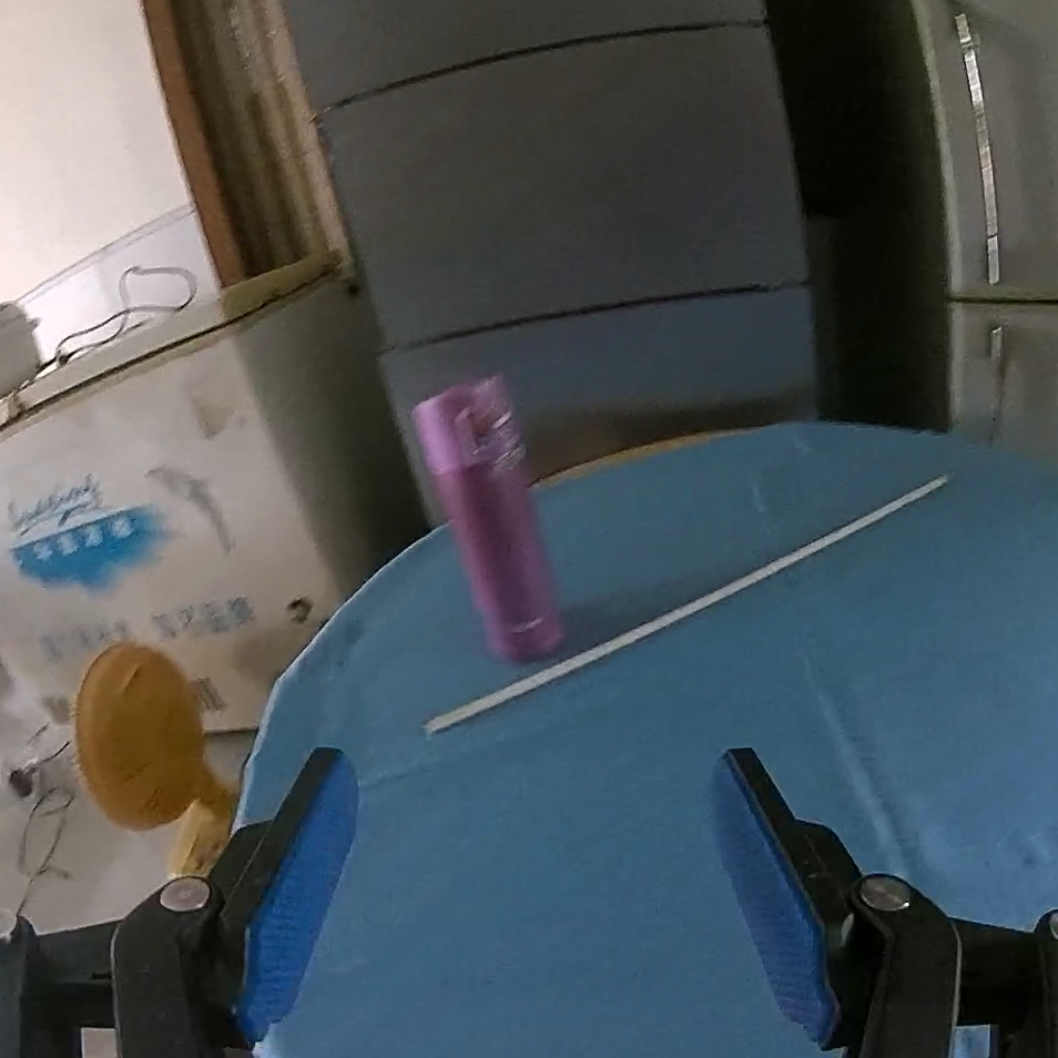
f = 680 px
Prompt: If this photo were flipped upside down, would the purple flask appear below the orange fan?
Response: yes

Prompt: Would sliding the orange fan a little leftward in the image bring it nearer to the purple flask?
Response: no

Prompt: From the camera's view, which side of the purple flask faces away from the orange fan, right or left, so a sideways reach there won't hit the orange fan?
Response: right

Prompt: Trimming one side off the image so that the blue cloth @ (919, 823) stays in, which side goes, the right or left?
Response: left

